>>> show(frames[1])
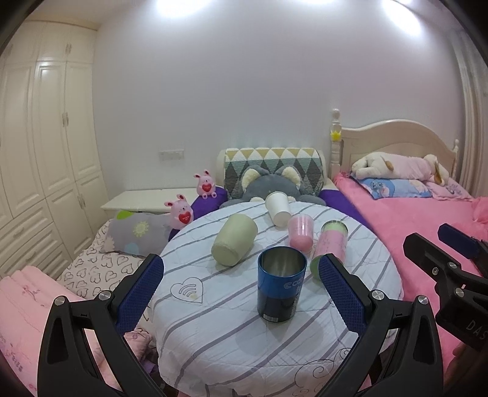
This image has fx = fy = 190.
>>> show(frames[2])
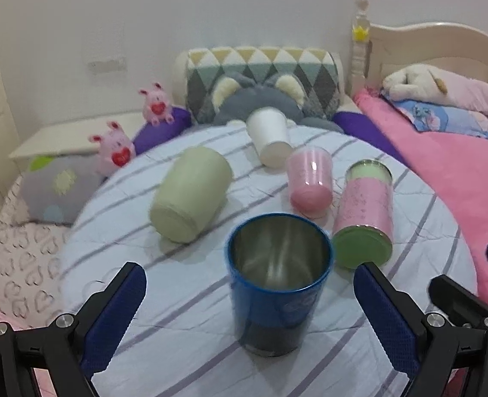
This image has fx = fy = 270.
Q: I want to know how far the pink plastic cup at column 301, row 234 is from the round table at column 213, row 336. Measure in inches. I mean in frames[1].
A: The round table at column 213, row 336 lies at a distance from the pink plastic cup at column 301, row 234 of about 10.2 in.
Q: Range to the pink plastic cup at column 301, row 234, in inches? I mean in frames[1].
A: The pink plastic cup at column 301, row 234 sits 14.8 in from the camera.
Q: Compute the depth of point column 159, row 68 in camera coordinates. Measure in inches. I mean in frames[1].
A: The camera's distance to point column 159, row 68 comes out to 44.5 in.
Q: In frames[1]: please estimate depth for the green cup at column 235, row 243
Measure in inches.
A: The z-distance from the camera to the green cup at column 235, row 243 is 14.0 in.
